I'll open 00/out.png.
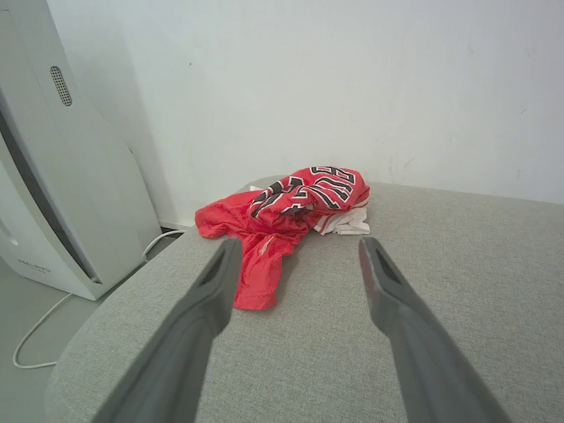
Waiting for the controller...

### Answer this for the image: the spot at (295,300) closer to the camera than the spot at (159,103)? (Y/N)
Y

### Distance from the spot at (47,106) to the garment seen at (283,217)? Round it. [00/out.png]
66 cm

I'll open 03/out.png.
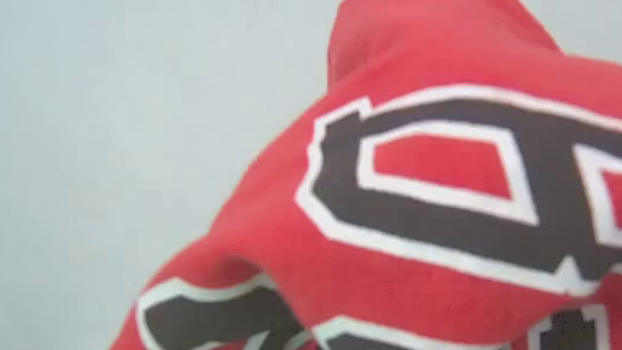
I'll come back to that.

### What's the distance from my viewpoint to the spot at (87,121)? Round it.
56 cm

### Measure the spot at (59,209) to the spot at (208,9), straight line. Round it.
29 cm

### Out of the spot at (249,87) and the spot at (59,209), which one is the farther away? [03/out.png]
the spot at (59,209)

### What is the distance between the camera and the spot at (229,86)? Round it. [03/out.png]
50 cm

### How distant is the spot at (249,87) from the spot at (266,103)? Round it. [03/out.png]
2 cm

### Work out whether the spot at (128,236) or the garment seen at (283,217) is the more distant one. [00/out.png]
the spot at (128,236)

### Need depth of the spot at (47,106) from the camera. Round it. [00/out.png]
67 cm

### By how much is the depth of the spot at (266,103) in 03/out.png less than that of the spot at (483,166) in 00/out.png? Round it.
9 cm

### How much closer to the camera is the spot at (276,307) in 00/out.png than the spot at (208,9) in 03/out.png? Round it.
18 cm

